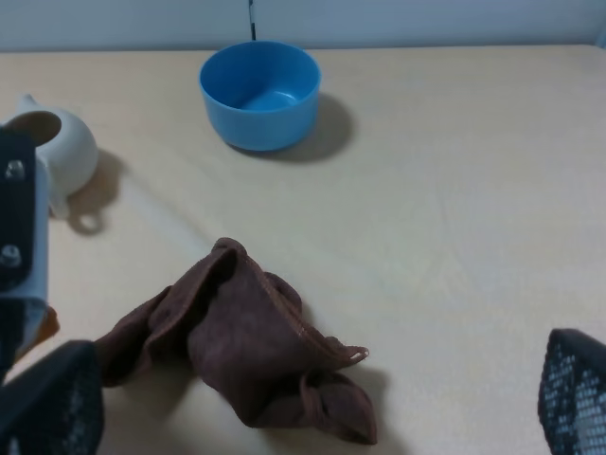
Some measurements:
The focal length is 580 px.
The range offset of pixel (156, 57) beyond pixel (194, 239) is 19 cm.
Measured point to point, pixel (156, 57) and the cloth at (238, 342) are 43 cm apart.
The direct distance between the blue bowl at (260, 90) and pixel (553, 415) works out to 54 cm.
